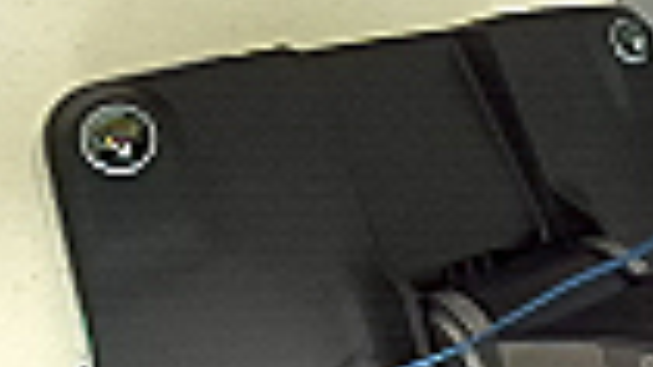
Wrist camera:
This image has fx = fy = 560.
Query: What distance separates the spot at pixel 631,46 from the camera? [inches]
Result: roughly 23.4 inches
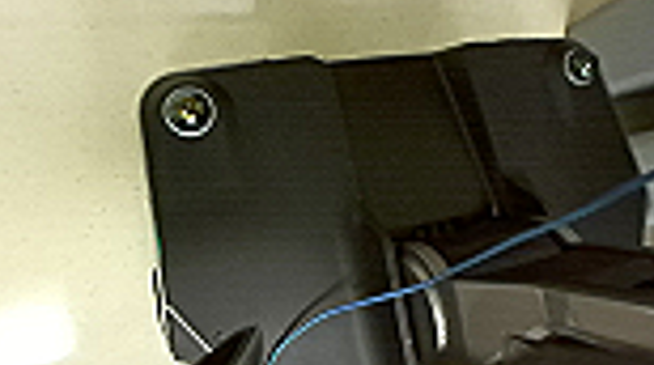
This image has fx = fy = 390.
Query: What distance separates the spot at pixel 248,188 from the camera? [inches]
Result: roughly 16.6 inches
